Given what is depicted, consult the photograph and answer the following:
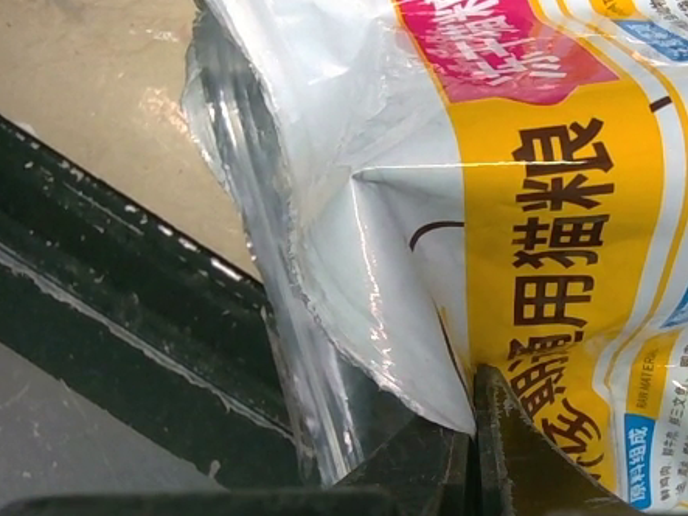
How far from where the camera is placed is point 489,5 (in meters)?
0.163

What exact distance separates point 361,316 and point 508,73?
58mm

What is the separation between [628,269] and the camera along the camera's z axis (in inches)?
4.70

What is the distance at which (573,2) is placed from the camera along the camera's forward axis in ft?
0.514

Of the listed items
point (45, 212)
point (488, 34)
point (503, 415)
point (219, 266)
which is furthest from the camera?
point (45, 212)

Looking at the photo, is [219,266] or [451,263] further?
[219,266]

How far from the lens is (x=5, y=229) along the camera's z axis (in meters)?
0.399

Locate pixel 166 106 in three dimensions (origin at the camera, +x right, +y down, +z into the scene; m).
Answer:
(-0.084, -0.074, 0.358)

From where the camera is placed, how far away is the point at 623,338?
0.134 meters

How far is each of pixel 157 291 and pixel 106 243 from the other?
0.118 feet

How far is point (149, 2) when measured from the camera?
35.0 cm

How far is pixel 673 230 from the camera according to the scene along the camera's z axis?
0.113 metres

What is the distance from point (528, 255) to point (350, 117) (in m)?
0.055

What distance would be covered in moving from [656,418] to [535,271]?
0.191 ft

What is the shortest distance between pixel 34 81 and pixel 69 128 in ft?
0.089

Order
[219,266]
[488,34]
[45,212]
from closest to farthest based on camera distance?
[488,34] → [219,266] → [45,212]

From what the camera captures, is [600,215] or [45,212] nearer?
[600,215]

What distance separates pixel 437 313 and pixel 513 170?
0.028 m

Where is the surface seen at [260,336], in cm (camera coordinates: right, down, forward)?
(-4.2, 4.1, 36.4)

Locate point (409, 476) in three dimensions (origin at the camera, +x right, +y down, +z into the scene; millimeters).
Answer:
(8, 28, 85)

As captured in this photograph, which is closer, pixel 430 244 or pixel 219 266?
pixel 430 244

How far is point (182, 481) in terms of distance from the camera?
39.3cm

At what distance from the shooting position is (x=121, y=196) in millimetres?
375
